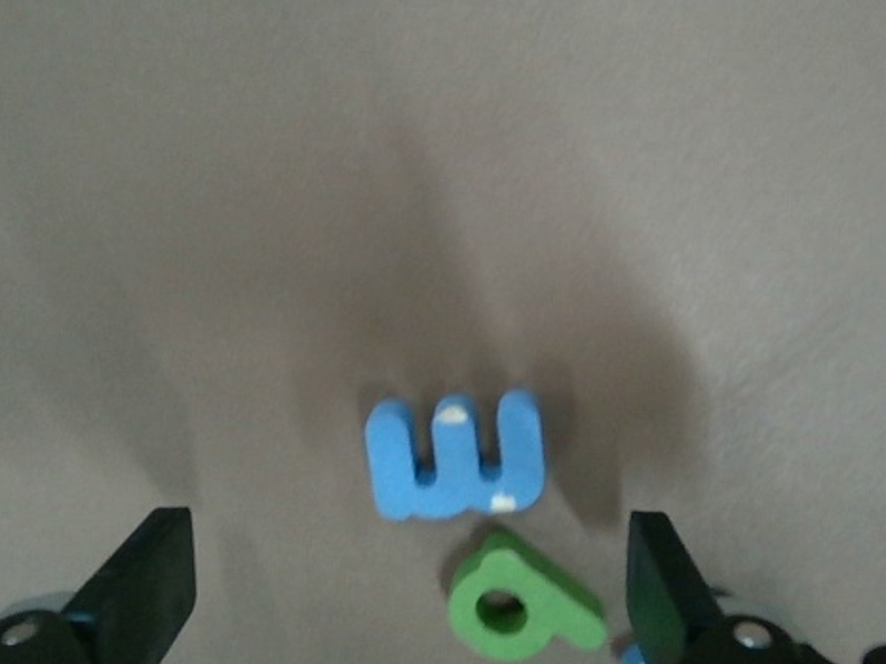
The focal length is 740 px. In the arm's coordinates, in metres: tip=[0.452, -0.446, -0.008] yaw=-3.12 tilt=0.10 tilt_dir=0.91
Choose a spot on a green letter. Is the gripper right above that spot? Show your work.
Green letter: at (523, 596)
Going straight down, the gripper lands at: (411, 552)
Gap right in the picture ~ 0.025 m
Gap up in the picture ~ -0.006 m
Picture right, in the arm's axes = (cos(yaw), sin(yaw)) = (cos(-3.12), sin(-3.12)) = (-1.000, -0.022)
Picture up, in the arm's axes = (-sin(yaw), cos(yaw)) = (0.022, -1.000)
Move = gap right * picture right + gap up * picture up = 0.025 * (-1.000, -0.022) + (-0.006) * (0.022, -1.000) = (-0.025, 0.005) m
Goal = tip + move = (0.452, -0.446) + (-0.025, 0.005) = (0.427, -0.441) m
Distance to move = sqrt((-0.025)**2 + 0.005**2) = 0.025 m
Lined up (within 0.02 m)? 0.025 >= 0.02, so no
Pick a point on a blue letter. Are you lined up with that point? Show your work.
Blue letter: at (453, 457)
Going straight down, the gripper lands at: (411, 552)
Gap right in the picture ~ 0.011 m
Gap up in the picture ~ 0.026 m
Picture right, in the arm's axes = (cos(yaw), sin(yaw)) = (cos(-3.12), sin(-3.12)) = (-1.000, -0.022)
Picture up, in the arm's axes = (-sin(yaw), cos(yaw)) = (0.022, -1.000)
Move = gap right * picture right + gap up * picture up = 0.011 * (-1.000, -0.022) + 0.026 * (0.022, -1.000) = (-0.010, -0.026) m
Goal = tip + move = (0.452, -0.446) + (-0.010, -0.026) = (0.442, -0.472) m
Distance to move = sqrt((-0.010)**2 + (-0.026)**2) = 0.028 m
Lined up (within 0.02 m)? 0.028 >= 0.02, so no
